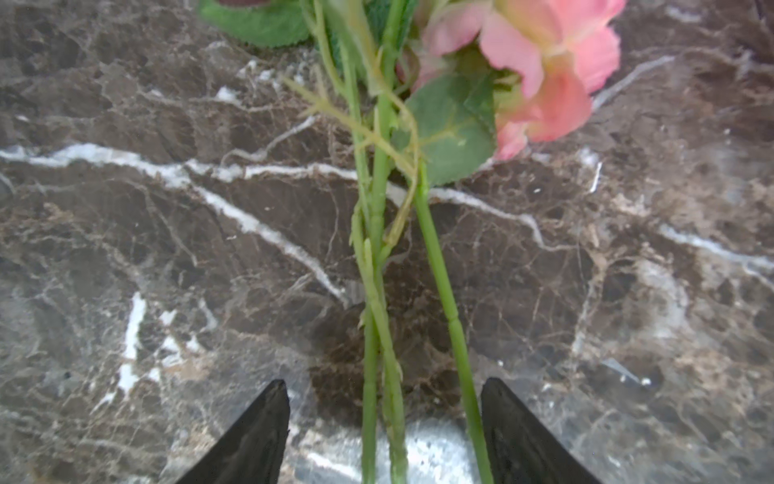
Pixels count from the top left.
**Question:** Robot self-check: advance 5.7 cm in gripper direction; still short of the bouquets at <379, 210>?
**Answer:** No

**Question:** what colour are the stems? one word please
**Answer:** green

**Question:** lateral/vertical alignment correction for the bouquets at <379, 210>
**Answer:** Left: 0.2 cm, up: 5.1 cm

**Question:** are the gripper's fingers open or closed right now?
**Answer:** the gripper's fingers are open, with a gap between them.

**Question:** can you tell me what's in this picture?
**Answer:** a few flowers with green stems, leaves and pink petals are lying on a dark brown marbled surface with white veins, with two black gripper fingers at the bottom edge.

